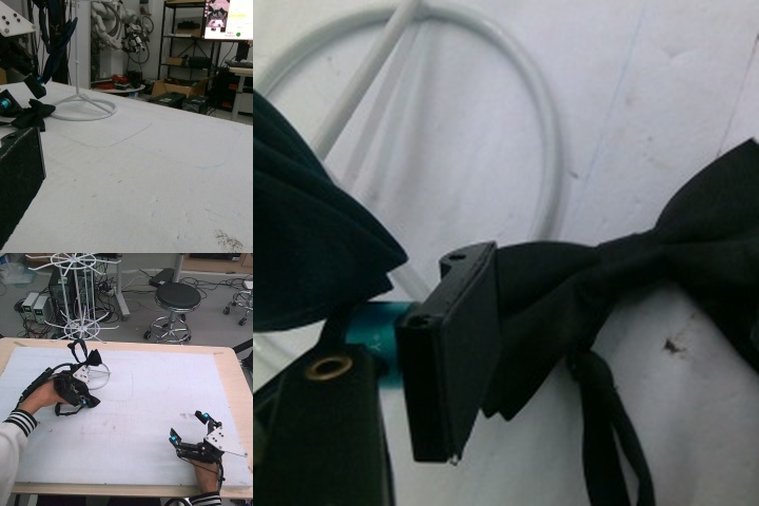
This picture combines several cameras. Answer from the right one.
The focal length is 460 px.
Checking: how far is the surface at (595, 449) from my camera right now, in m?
0.117
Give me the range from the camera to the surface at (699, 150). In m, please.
0.126
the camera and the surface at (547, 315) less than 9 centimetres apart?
No
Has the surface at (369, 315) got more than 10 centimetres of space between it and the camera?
No
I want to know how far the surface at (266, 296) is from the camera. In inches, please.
3.1
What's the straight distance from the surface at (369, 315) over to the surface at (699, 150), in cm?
9.8
